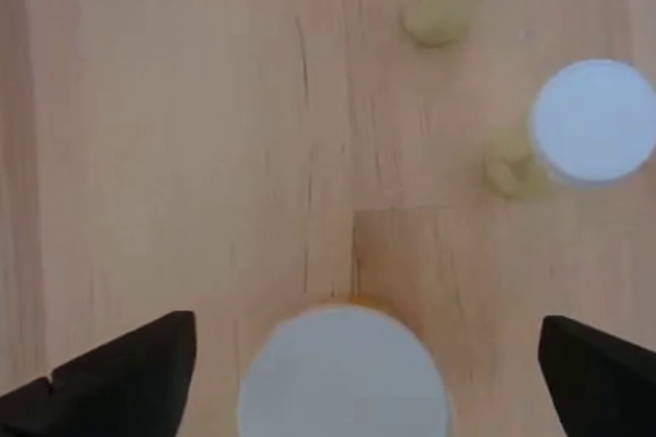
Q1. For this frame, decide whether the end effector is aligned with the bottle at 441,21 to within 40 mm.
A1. No

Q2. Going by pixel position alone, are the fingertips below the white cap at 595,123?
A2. Yes

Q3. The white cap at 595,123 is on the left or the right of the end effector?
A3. Right

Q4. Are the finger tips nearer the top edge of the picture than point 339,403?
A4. Yes

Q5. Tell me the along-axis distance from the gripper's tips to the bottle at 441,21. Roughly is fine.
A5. 81 mm

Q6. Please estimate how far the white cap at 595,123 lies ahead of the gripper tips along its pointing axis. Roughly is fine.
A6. 18 mm

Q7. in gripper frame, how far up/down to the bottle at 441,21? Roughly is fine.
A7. 67 mm up

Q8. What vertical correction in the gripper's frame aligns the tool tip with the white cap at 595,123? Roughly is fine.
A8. 43 mm up

